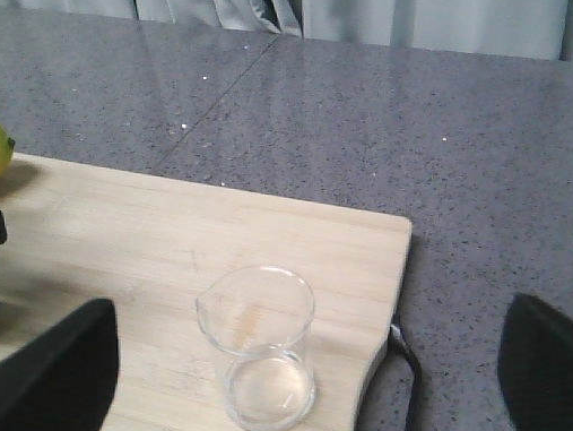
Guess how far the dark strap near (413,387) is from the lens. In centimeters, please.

27.3 centimeters

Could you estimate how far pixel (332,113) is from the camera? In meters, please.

0.514 meters

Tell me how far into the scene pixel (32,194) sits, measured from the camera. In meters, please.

0.405 meters

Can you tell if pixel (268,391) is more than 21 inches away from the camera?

nope

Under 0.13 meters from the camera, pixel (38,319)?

nope

